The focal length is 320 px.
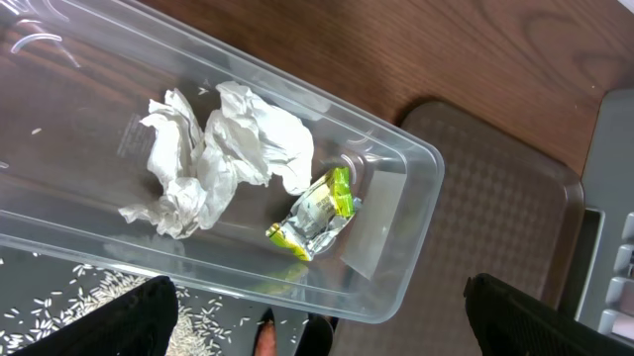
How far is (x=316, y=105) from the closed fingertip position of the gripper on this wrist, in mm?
146

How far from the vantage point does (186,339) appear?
0.268m

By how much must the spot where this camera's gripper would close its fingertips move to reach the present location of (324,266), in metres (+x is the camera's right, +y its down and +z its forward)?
(0.006, 0.051, 0.214)

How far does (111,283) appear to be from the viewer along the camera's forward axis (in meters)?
0.246

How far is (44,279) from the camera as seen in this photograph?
9.13 inches

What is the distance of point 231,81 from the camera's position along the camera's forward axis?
21.1cm

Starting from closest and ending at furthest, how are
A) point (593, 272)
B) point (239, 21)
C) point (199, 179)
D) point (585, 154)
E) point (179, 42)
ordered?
point (179, 42)
point (199, 179)
point (239, 21)
point (593, 272)
point (585, 154)

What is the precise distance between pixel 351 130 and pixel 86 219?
0.686ft

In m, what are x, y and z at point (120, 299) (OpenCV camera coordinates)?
(-0.047, 0.028, 0.075)

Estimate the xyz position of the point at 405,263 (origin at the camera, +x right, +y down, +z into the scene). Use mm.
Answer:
(62, 61, 230)

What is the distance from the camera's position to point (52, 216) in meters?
0.233

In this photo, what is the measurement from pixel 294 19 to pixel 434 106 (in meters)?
0.164

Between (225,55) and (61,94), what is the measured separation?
143 mm

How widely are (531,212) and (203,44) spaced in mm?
416

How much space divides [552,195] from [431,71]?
0.238m

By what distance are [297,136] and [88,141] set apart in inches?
6.18

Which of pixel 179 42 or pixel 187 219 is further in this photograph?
pixel 187 219

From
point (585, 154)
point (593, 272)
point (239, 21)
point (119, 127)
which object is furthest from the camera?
point (585, 154)

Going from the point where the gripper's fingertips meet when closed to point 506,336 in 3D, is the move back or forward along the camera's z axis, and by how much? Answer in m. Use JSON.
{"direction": "back", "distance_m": 0.022}

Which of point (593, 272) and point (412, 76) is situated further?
point (593, 272)

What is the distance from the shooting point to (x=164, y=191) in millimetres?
233

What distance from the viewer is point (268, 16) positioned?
10.96 inches

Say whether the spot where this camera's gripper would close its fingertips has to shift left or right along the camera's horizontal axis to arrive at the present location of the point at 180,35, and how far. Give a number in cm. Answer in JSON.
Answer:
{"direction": "left", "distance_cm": 7.3}

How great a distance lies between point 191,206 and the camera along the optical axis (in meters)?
0.216

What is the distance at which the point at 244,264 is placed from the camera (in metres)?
0.275

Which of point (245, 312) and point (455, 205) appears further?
point (455, 205)

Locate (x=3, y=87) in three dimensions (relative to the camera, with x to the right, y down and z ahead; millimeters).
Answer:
(-218, -63, 220)
